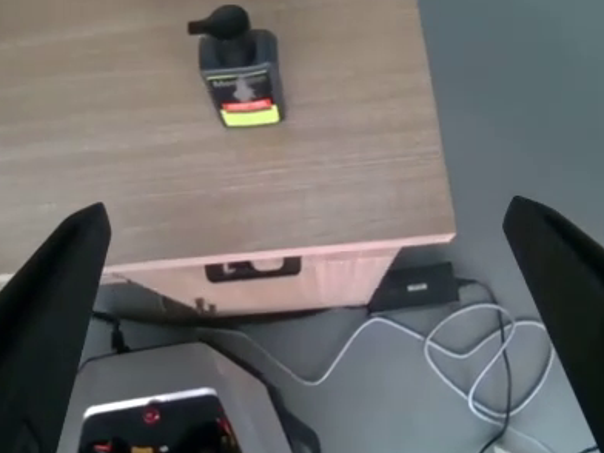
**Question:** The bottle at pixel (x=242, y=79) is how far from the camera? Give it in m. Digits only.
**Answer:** 0.407

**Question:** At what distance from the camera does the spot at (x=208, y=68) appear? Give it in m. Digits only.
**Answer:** 0.393

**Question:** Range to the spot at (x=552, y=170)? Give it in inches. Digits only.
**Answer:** 49.4

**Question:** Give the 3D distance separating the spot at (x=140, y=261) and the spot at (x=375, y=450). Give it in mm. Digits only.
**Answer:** 830

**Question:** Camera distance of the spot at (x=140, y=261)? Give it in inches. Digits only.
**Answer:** 18.0

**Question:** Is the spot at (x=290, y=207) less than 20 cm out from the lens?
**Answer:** No.

